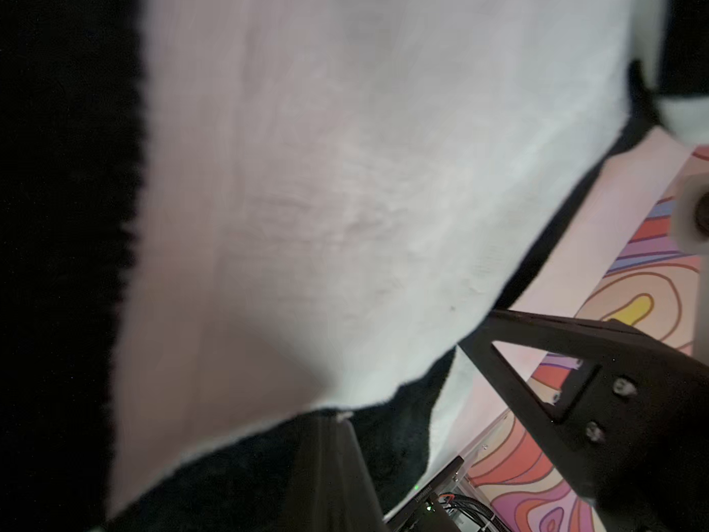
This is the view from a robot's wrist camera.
Q: Is the cloth near (340, 159) nearer to the camera than the spot at (267, 451), or the other way round?
A: The cloth near (340, 159).
Q: checking depth order, the spot at (324, 385) or the spot at (660, 306) nearer the camera?
A: The spot at (324, 385).
Q: From where the camera sits, does the spot at (666, 422) lie nearer than the spot at (309, 479)? Return a boolean.
A: False
Q: Please give distance of the cloth near (340, 159) from the spot at (324, 385). Give it in metres.
A: Approx. 0.07 m.
Q: From where this photo was taken, how far away is the spot at (695, 74) in metres?
A: Approx. 0.08 m.
Q: Please tell me the depth of the spot at (349, 436) as seen from the camera. Give it in metres.
A: Approx. 0.09 m.
